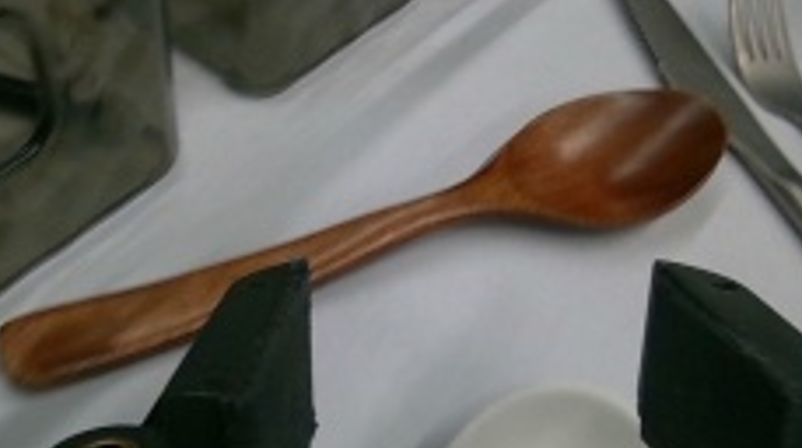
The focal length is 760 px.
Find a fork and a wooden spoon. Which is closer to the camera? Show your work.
Fork: pixel (772, 75), depth ≈ 25.0 cm
Wooden spoon: pixel (611, 159), depth ≈ 19.8 cm
Compare the depths: 19.8 < 25.0
Closer to the camera: wooden spoon
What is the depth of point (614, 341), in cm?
18.1
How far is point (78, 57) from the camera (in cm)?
13.9
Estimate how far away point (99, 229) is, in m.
0.174
